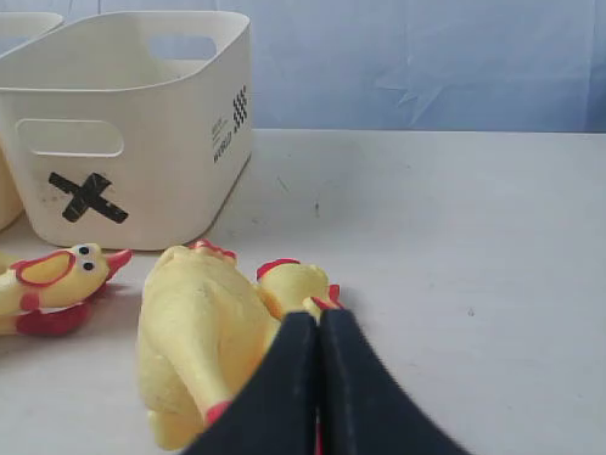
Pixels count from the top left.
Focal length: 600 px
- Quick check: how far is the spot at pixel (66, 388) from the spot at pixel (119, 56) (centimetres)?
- I get 37.7 cm.
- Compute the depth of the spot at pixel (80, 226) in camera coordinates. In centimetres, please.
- About 48.6 cm.
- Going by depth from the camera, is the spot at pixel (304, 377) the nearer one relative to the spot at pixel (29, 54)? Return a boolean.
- True
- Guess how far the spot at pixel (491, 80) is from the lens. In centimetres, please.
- That's 73.7 cm.
